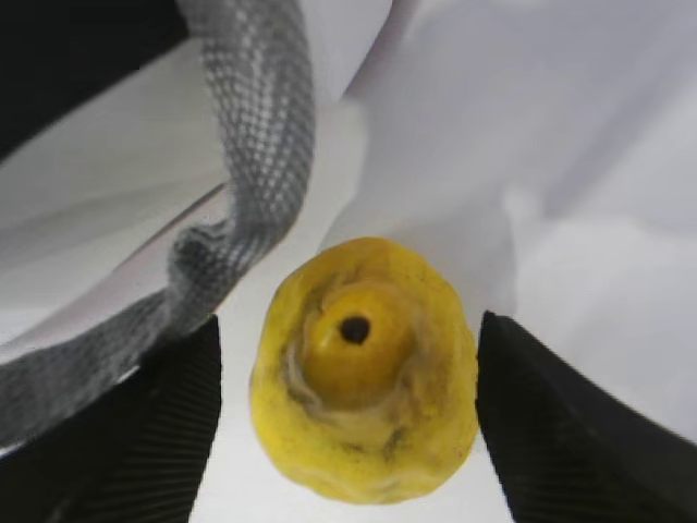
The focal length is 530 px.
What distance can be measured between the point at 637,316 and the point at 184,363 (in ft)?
0.479

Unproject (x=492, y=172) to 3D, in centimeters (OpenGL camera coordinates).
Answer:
(5.0, 2.4, -18.8)

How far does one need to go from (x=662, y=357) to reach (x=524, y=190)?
69 millimetres

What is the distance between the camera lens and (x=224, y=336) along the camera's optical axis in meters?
0.203

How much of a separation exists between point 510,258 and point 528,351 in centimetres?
8.9

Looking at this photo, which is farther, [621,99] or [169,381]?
[621,99]

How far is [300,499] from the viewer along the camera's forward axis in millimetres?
193

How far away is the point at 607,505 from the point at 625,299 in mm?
125

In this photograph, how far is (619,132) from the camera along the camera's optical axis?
0.180 meters

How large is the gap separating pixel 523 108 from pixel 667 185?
53mm

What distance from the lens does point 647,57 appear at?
0.593 feet

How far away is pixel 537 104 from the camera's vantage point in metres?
0.187

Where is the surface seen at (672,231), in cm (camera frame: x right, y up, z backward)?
(10.4, 0.3, -17.5)

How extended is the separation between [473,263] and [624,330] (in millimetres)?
52

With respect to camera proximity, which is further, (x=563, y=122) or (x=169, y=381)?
(x=563, y=122)

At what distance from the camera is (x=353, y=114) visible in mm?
200

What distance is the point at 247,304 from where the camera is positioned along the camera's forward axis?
202mm

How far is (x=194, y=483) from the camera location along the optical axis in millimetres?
105

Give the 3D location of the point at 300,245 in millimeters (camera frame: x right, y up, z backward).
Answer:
(-19, -2, -200)

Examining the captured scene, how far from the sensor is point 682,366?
172mm

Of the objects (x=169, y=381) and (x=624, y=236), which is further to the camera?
(x=624, y=236)
